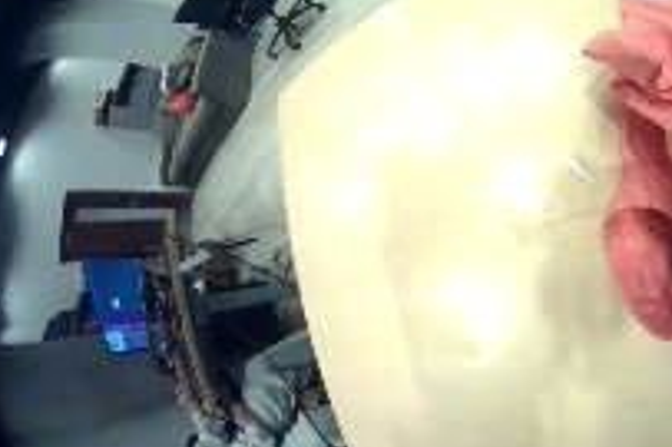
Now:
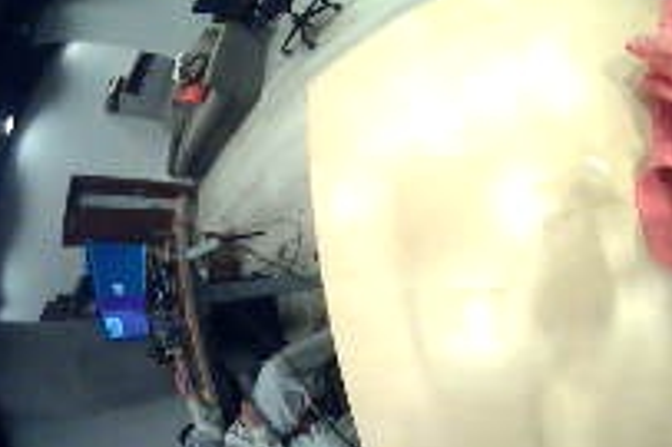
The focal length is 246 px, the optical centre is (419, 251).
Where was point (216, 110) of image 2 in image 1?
[206, 118]
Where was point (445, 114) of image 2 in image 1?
[417, 116]
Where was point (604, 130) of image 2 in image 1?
[589, 126]
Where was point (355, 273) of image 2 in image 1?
[337, 286]
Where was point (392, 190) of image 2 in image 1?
[367, 200]
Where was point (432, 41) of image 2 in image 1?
[402, 39]
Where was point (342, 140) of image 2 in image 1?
[317, 149]
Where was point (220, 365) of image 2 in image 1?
[221, 374]
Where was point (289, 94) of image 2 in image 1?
[277, 97]
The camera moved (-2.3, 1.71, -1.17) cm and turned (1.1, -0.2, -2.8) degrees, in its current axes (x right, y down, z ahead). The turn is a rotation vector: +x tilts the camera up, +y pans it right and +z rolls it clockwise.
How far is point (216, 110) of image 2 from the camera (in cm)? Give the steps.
Same point in image 1: (206, 118)
Lens distortion: too large to triangulate
Estimated depth ~ 192.8 cm
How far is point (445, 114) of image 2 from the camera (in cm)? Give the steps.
Same point in image 1: (417, 116)
Lens distortion: too large to triangulate
Estimated depth ~ 25.3 cm
